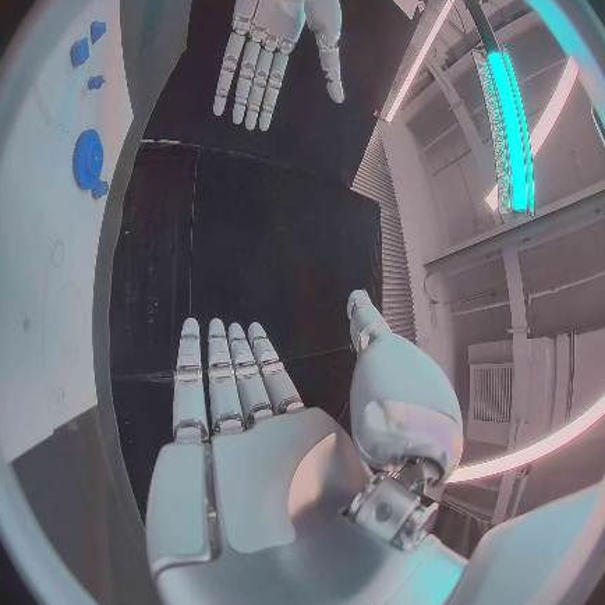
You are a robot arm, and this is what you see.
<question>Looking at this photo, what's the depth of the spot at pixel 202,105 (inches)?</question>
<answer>approximately 22.2 inches</answer>
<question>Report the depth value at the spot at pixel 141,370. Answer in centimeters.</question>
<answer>approximately 56.2 centimeters</answer>
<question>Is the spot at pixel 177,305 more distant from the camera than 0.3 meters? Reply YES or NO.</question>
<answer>YES</answer>
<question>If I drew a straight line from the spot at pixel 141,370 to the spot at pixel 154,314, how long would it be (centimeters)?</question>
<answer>approximately 18.5 centimeters</answer>
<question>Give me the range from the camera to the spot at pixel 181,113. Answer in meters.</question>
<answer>approximately 0.552 meters</answer>
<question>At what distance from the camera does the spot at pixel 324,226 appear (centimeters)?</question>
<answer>approximately 99.9 centimeters</answer>
